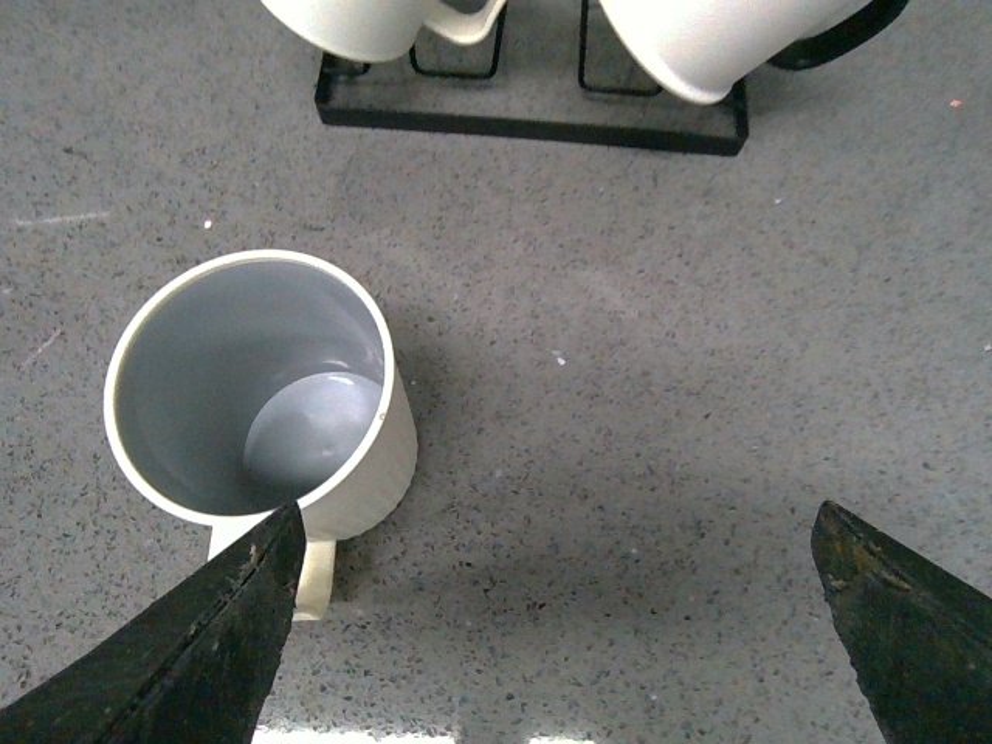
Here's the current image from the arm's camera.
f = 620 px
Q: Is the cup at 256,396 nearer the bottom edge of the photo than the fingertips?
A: No.
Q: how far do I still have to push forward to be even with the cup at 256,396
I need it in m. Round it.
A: 0.14m.
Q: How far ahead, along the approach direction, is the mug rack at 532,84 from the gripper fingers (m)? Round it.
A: 0.29m.
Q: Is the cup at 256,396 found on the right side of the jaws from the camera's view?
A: No.
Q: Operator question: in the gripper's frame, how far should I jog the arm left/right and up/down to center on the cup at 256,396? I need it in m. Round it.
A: Left 0.11m and down 0.07m.
